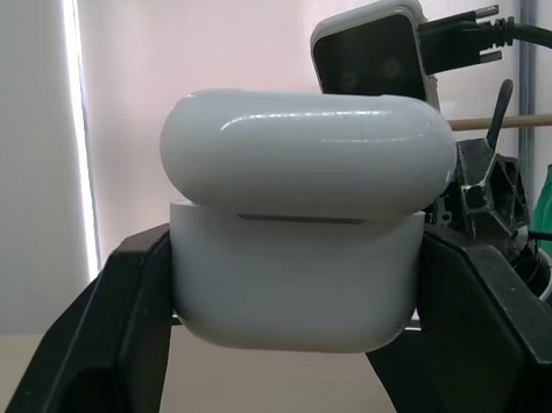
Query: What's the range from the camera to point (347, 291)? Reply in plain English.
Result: Looking through the camera, point (347, 291) is about 8.8 cm away.
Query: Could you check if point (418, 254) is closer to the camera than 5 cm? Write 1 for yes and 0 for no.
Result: 0
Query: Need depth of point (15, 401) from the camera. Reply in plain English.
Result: Looking through the camera, point (15, 401) is about 5.9 cm away.
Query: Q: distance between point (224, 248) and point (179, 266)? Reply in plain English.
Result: Going straight from point (224, 248) to point (179, 266) covers 1.1 cm.
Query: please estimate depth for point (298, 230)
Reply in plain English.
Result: Relative to the camera, point (298, 230) sits at a depth of 8.5 cm.
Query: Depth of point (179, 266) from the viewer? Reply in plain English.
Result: In camera coordinates, point (179, 266) has a depth of 9.0 cm.
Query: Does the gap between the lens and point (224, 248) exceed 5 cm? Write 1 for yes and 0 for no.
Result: 1
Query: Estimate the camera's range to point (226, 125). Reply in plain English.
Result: Seen from the camera, point (226, 125) lies at a depth of 7.5 cm.
